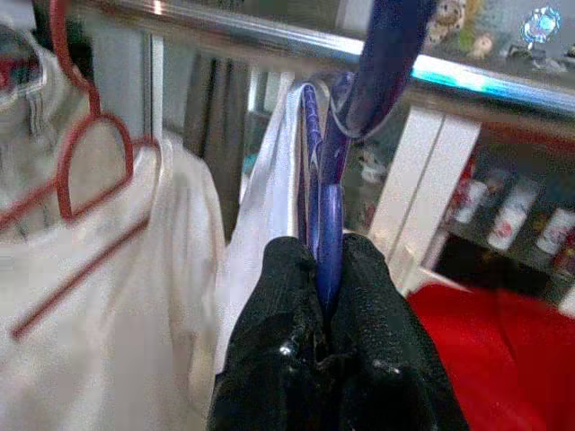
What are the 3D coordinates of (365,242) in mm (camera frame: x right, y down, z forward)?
(18, 7, 85)

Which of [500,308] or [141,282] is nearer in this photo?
[500,308]

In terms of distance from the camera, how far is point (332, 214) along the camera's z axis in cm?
8.0

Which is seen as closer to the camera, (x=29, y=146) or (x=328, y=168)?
(x=328, y=168)

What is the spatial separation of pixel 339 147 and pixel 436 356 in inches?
1.67

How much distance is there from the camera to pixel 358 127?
0.211 feet

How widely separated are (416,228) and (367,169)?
0.188 m

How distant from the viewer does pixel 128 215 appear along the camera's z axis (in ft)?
1.030

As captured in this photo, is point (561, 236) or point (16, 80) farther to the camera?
point (561, 236)

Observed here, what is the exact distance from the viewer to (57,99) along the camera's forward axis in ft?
0.993

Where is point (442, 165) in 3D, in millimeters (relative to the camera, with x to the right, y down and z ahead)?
(307, -90, 713)

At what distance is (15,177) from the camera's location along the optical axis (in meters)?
0.294

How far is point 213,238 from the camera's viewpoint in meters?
0.434

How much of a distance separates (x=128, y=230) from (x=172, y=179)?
0.067 metres

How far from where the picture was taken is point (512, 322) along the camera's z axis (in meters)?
0.202

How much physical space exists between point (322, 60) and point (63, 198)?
0.177m

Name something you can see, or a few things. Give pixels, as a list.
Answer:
- purple plastic hanger [334,162]

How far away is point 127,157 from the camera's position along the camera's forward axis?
27.6 centimetres
